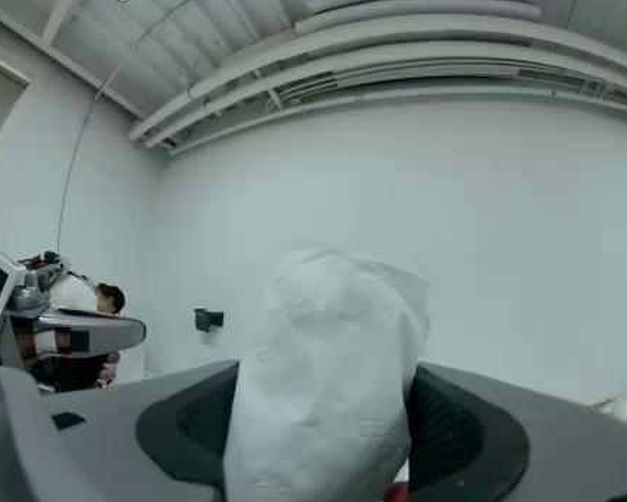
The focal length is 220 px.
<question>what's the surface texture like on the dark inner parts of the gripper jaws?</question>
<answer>black, bumpy grid-like texture</answer>
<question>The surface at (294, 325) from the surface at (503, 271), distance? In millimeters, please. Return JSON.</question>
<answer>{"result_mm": 1090}</answer>
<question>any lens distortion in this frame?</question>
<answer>yes, strong fisheye, ceiling pipes look curved</answer>
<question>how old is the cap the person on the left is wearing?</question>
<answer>can't tell from a photo</answer>
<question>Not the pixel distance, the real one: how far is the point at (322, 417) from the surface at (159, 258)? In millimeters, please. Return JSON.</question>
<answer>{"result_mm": 2100}</answer>
